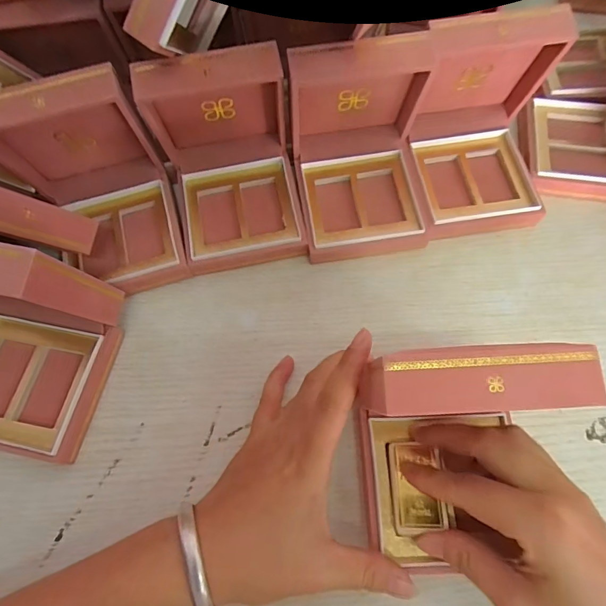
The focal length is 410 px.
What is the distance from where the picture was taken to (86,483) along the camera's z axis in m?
0.250

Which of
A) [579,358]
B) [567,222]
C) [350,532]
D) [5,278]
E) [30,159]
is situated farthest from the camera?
[567,222]

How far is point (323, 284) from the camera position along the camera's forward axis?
305 millimetres

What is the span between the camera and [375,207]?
0.313m

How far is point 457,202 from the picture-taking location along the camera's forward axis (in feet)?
1.024

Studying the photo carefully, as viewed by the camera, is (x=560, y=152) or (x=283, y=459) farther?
(x=560, y=152)

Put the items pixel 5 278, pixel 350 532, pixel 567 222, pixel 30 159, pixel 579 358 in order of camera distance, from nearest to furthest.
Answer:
pixel 579 358
pixel 5 278
pixel 350 532
pixel 30 159
pixel 567 222

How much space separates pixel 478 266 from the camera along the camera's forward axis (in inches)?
11.99

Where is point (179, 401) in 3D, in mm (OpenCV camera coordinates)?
(-83, 66, 272)

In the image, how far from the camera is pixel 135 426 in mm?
265

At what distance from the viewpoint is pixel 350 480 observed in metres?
0.248

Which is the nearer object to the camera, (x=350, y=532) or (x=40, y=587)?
(x=40, y=587)

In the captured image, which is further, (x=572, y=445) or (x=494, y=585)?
(x=572, y=445)

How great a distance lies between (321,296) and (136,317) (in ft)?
0.449

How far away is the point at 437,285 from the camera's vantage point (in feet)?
0.986

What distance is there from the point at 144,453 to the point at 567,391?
0.780ft

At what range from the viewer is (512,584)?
17.8 cm

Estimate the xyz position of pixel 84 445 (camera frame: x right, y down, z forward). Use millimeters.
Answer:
(-141, 92, 261)

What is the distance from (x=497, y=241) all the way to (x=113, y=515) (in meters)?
0.325

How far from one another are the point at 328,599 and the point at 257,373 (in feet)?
0.442

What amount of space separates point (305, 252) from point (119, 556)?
0.211 meters

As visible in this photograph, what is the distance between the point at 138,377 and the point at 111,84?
0.600ft

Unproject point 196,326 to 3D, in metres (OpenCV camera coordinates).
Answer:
(-0.077, 0.017, 0.294)
